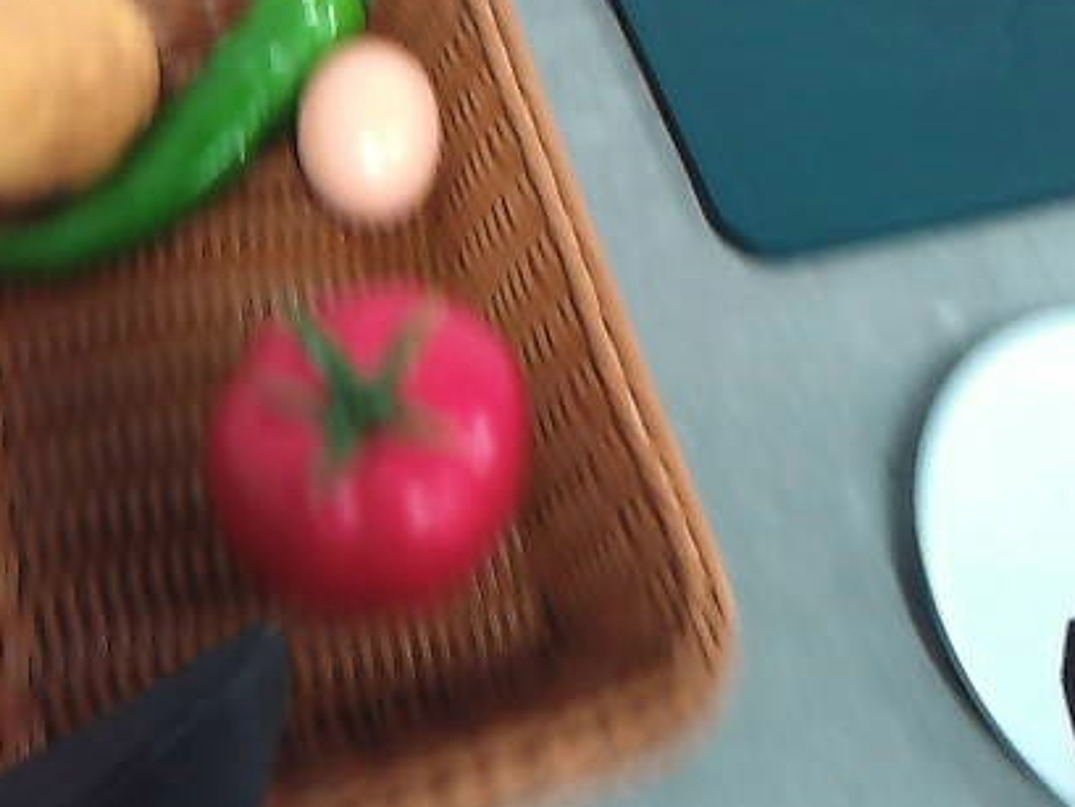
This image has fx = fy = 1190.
Q1. Thinking about their actual sizes, which is smaller, the egg @ (x=371, y=132) or the tomato @ (x=371, y=427)?
A1. egg

Q2. in this photo, which way does the brown wicker basket @ (x=24, y=561) have to slide to end up at the egg @ (x=371, y=132): right or left?
A2. right

Q3. With the brown wicker basket @ (x=24, y=561) as the reference, is the tomato @ (x=371, y=427) to its left or right in the image?
A3. right

Q4. Tell me whether the brown wicker basket @ (x=24, y=561) needs to go down or up in the image to reach the tomato @ (x=371, y=427).
A4. up

Q5. Across the image, toward the brown wicker basket @ (x=24, y=561), which way does the green pepper @ (x=214, y=127) need to go? Left or right?
A5. left

Q6. To reach the brown wicker basket @ (x=24, y=561) in this image, which way should the green pepper @ (x=214, y=127) go vertically?
A6. down

Q7. Measured from the tomato @ (x=371, y=427), is the egg @ (x=371, y=132) up or down in the camera frame?
A7. up

